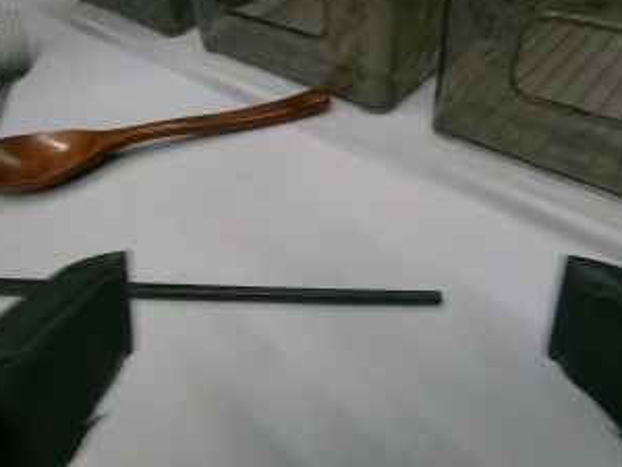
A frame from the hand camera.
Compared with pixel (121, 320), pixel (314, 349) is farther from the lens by 0.063 m.
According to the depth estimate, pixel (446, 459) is 0.119 m from the camera.
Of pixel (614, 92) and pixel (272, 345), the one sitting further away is pixel (614, 92).
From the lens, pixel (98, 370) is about 0.074 m away.
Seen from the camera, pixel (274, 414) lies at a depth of 0.131 m.
